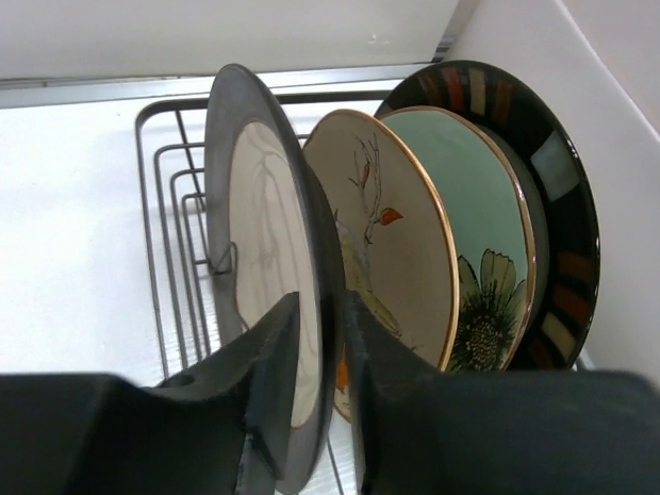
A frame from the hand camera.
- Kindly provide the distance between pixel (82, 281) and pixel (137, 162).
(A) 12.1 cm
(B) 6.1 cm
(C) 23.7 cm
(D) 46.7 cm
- (A)
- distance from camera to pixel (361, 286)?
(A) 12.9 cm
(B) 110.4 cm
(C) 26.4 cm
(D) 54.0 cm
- (C)
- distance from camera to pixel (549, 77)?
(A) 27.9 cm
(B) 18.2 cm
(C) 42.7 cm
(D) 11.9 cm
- (C)
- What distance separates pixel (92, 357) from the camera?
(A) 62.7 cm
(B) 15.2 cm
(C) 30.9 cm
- (C)
